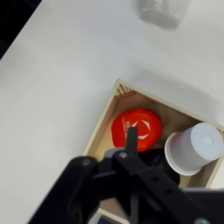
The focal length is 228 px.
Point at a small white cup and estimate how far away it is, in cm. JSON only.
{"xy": [195, 148], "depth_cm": 20.3}
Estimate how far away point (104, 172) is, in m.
0.114
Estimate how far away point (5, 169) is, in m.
0.303
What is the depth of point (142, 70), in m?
0.297
